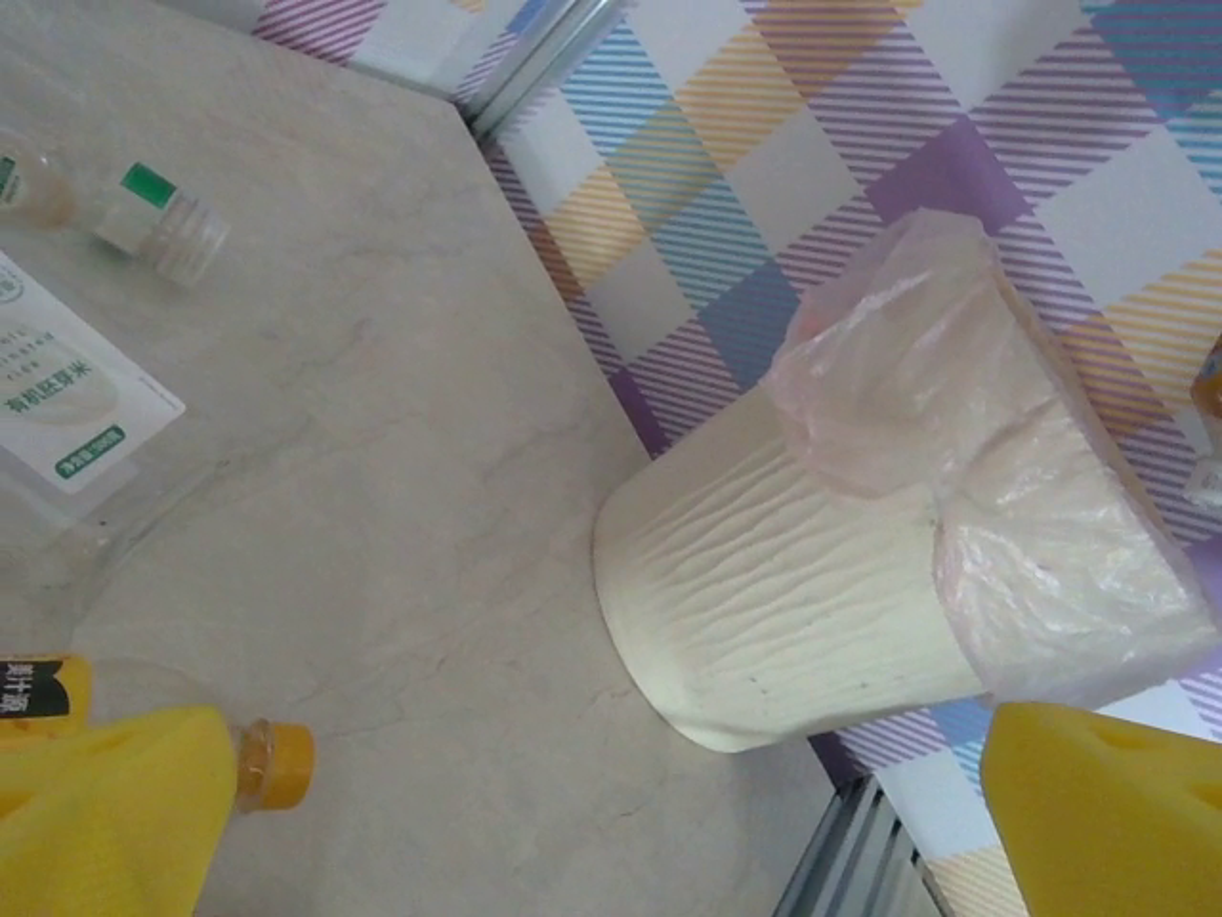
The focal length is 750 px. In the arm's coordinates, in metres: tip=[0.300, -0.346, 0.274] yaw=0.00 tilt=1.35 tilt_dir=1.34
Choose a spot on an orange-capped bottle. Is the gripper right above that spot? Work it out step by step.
Orange-capped bottle: at (268, 761)
Going straight down, the gripper lands: below the picture
Error right in the picture ≈ 0.036 m
Error up in the picture ≈ 0.072 m
Picture right, in the arm's axes = (cos(yaw), sin(yaw)) = (cos(0.00), sin(0.00)) = (1.000, 0.000)
Picture up, in the arm's axes = (-sin(yaw), cos(yaw)) = (0.000, 1.000)
Move = error right × picture right + error up × picture up = 0.036 × (1.000, 0.000) + 0.072 × (0.000, 1.000) = (0.036, 0.072) m
New position = tip + move = (0.300, -0.346) + (0.036, 0.072) = (0.336, -0.274) m
Distance to move = √(0.036² + 0.072²) = 0.080 m
Lined up (within 0.02 m)? 0.080 ≥ 0.02, so no
